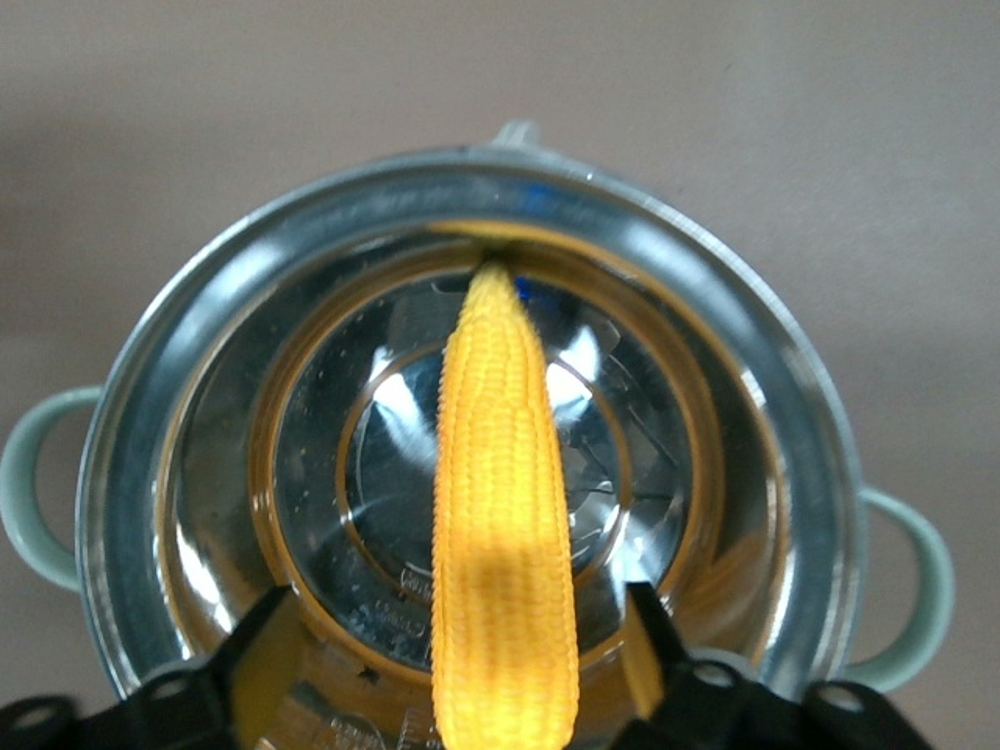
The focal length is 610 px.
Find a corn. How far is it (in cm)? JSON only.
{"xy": [505, 667], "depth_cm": 16.5}
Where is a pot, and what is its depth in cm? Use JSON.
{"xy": [261, 452], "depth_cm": 23.7}
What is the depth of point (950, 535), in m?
0.304
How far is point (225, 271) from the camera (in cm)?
18.3
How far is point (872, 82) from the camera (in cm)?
28.6
